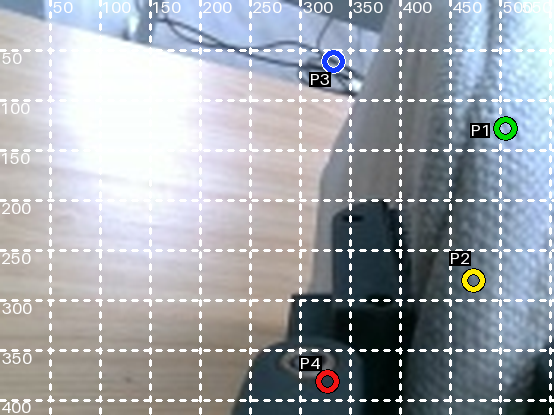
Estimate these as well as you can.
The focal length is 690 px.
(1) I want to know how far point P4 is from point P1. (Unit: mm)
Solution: Roughly 38 mm in a straight line.
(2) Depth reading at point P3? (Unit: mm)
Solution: I'd estimate 2784 mm.
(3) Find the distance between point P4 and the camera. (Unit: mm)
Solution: I'd say 71 mm.
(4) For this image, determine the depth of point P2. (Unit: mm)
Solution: 82 mm from the camera.
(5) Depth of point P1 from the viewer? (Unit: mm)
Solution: It's roughly 83 mm from the lens.
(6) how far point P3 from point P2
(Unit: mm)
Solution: approx 2773 mm
